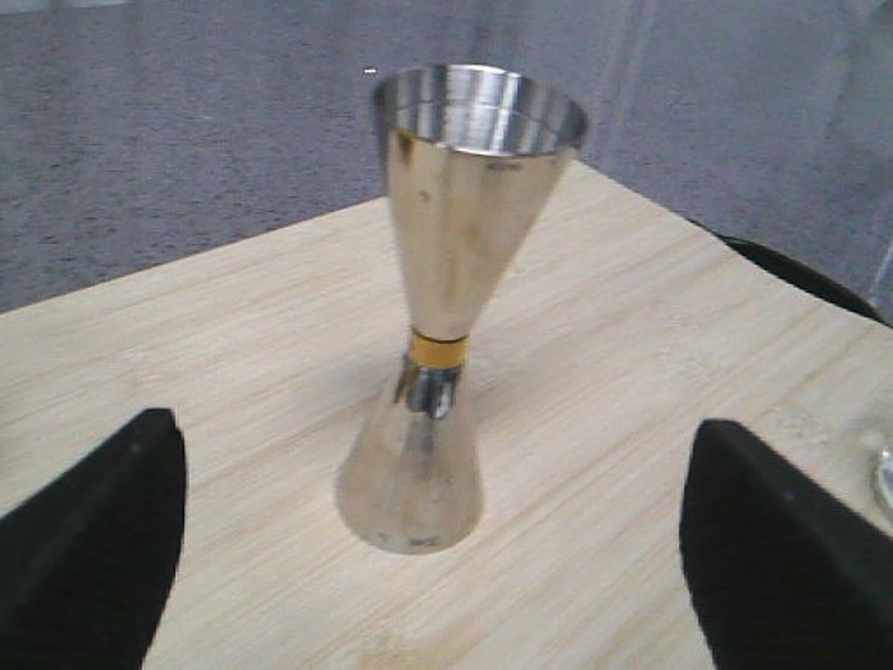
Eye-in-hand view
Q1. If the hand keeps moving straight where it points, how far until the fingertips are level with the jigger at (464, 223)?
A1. 6.8 cm

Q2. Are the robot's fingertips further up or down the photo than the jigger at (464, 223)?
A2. Down

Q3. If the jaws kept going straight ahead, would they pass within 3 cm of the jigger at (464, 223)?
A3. Yes

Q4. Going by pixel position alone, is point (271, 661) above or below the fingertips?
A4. Below

